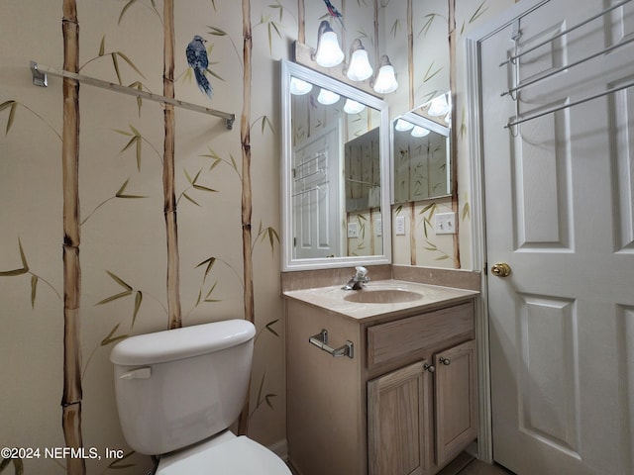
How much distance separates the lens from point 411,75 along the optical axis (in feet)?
5.09

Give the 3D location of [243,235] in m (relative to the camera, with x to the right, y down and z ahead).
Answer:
(-0.33, -0.01, 1.18)

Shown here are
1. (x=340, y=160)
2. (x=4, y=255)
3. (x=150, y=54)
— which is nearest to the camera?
(x=4, y=255)

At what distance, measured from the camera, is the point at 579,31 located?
3.15 ft

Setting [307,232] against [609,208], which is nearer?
[609,208]

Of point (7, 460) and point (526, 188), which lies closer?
point (7, 460)

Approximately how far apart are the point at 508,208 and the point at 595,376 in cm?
68

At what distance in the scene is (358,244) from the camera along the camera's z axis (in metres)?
1.58

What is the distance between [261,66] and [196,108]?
0.43m

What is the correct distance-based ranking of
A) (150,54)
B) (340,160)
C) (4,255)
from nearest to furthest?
(4,255) → (150,54) → (340,160)

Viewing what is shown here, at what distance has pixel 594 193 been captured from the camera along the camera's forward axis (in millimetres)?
930

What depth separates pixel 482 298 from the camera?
1.24 m

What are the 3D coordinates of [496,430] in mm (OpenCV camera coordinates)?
(818, 882, 1200)

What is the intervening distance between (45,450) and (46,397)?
17 cm

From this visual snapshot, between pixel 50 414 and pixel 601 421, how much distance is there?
1851 millimetres

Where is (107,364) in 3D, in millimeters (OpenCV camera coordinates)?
(-729, 443, 917)

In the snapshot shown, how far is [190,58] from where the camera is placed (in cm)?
109

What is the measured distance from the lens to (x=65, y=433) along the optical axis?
2.82 ft

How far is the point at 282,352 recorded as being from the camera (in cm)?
127

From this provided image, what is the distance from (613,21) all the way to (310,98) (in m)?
1.15

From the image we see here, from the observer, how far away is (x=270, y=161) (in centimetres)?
127

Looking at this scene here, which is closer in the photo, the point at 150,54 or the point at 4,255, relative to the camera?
the point at 4,255

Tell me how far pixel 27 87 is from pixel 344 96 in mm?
1325
